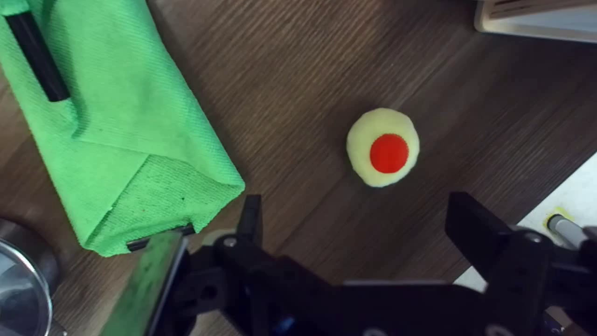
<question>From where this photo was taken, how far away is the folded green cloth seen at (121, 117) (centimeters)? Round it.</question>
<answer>22cm</answer>
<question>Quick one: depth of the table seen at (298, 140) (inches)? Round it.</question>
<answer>10in</answer>
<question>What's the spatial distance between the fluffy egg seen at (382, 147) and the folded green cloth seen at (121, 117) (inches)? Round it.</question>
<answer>7in</answer>
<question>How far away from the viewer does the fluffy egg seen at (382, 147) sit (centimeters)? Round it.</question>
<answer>24cm</answer>
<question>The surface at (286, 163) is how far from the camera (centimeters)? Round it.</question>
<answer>26cm</answer>
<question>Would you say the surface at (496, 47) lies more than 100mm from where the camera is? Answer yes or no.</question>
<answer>Yes</answer>
